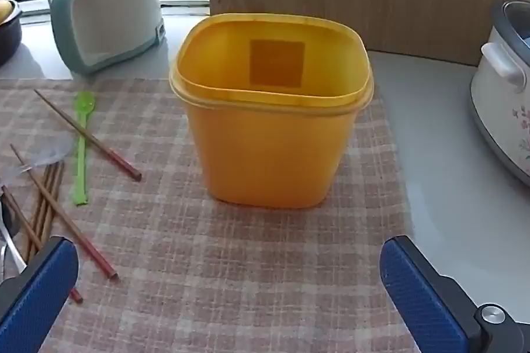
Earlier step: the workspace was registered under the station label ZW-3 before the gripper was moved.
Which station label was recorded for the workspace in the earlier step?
The recorded station label was ZW-3.
I need the width of the yellow container at (272,149). In cm, please. Return JSON.
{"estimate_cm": 11.8}
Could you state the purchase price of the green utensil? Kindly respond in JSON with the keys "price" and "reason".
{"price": null, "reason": "The purchase price cannot be determined from the photograph."}
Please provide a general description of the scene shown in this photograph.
The photograph shows a countertop partly covered by a checked cloth, on which a container stands near several chopsticks and other utensils. Parts of household appliances or vessels are visible along the edges of the view. Two blue gripper fingers extend into the frame from the lower left and lower right.
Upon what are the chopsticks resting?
On the checked cloth.
